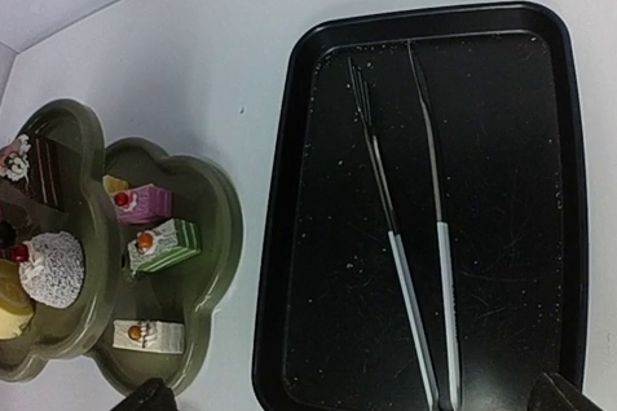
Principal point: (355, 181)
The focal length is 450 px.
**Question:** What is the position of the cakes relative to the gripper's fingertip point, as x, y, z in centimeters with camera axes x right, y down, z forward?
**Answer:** [-20.3, 0.6, 15.4]

